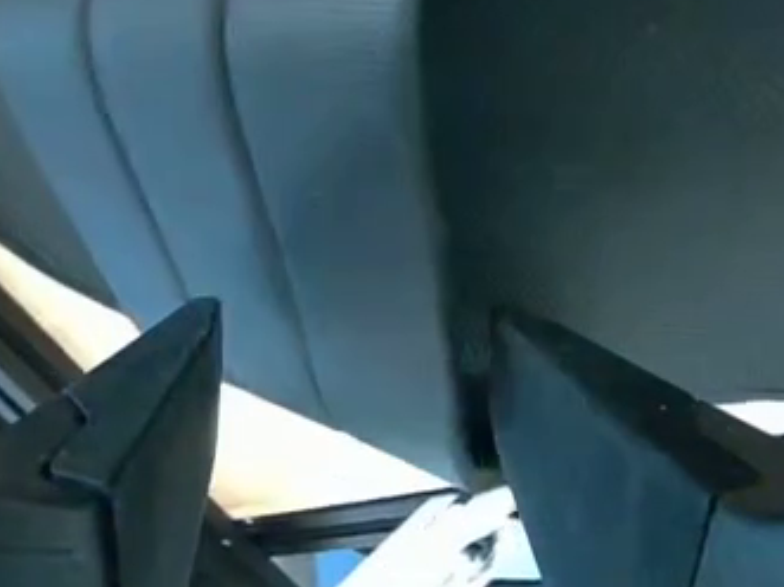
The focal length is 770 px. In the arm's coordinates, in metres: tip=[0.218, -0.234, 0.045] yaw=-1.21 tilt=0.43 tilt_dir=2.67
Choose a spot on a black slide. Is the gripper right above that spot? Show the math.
Black slide: at (640, 176)
Spot straight below the gripper: (436, 151)
Gap right in the picture ≈ 0.037 m
Gap up in the picture ≈ 0.001 m
Picture right, in the arm's axes = (cos(yaw), sin(yaw)) = (cos(-1.21), sin(-1.21)) = (0.353, -0.936)
Picture up, in the arm's axes = (-sin(yaw), cos(yaw)) = (0.936, 0.353)
Move = gap right × picture right + gap up × picture up = 0.037 × (0.353, -0.936) + 0.001 × (0.936, 0.353) = (0.014, -0.034) m
New position = tip + move = (0.218, -0.234) + (0.014, -0.034) = (0.232, -0.268) m
Length of the move = √(0.014² + (-0.034)²) = 0.037 m
Lined up (within 0.02 m)? 0.037 ≥ 0.02, so no
